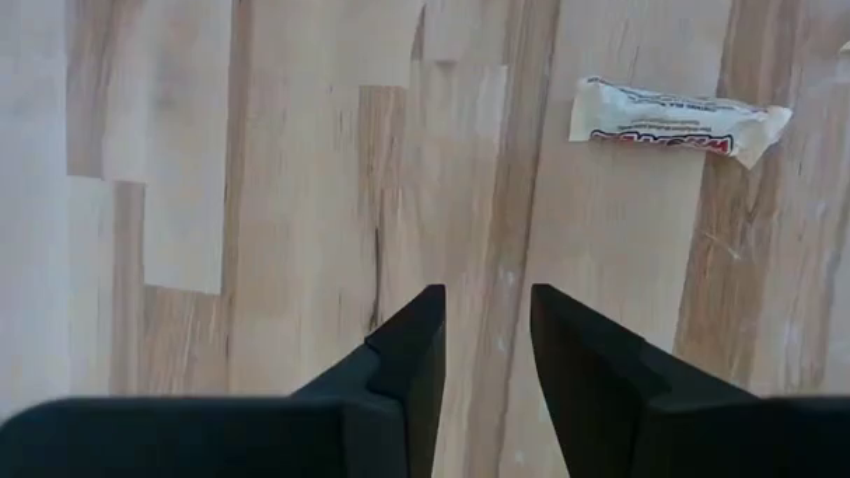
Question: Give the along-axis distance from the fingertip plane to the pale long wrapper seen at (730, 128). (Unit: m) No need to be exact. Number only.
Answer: 0.10

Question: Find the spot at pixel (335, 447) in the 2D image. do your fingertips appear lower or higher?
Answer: higher

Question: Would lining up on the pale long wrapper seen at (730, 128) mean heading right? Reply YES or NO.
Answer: YES

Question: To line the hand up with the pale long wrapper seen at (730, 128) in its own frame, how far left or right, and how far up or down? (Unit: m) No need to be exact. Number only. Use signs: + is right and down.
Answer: 0.11, -0.03

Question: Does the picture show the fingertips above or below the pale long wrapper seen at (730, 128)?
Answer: below

